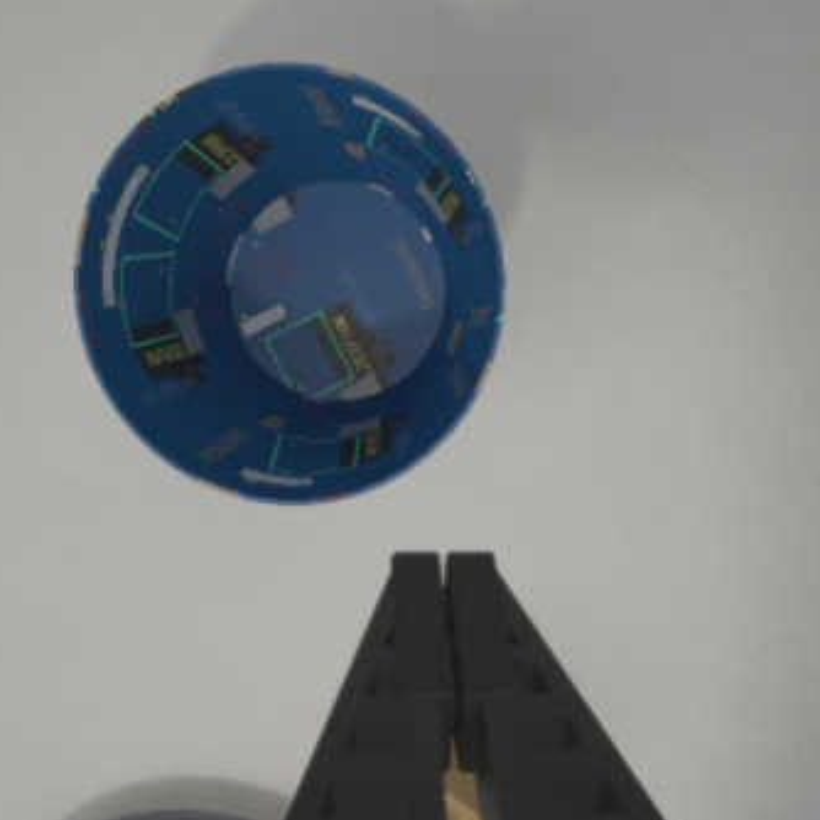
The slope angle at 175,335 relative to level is 80°.
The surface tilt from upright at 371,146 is 10°.
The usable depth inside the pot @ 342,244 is 9.8 cm.
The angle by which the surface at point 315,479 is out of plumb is 9°.
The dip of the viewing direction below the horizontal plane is 81°.
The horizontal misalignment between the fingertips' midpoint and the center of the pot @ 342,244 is 6.3 cm.
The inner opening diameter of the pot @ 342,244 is 11.9 cm.
